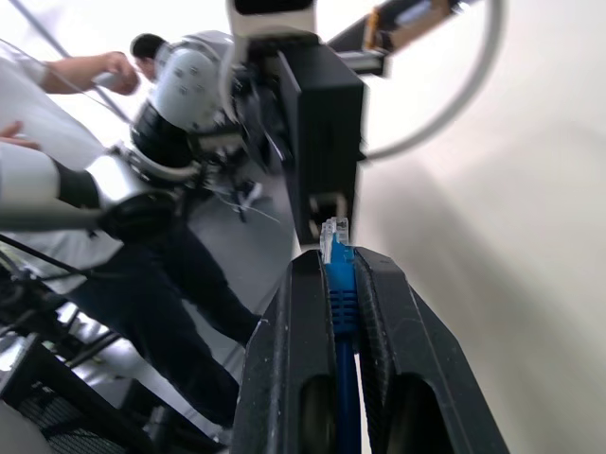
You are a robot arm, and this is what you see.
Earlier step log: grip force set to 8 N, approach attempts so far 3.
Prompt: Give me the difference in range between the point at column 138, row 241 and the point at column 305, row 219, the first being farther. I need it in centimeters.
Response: 17.8 centimetres.

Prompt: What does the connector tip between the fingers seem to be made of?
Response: It looks like clear plastic.

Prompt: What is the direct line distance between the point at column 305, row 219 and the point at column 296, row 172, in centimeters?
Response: 2.4 centimetres.

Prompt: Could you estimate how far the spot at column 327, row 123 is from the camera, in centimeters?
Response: 11.8 centimetres.

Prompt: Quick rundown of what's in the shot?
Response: A blue cable with a clear plug, dark gripper fingers, a black block, a white and black robot arm, a grey cable, a pale surface and a couple of people in the background.

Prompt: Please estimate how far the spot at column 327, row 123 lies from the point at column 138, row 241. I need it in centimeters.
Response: 25.7 centimetres.

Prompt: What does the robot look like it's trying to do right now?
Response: It looks like it's lining up a cable's plug with a port on a black block.

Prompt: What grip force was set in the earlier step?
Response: The grip force was set to 8 N.

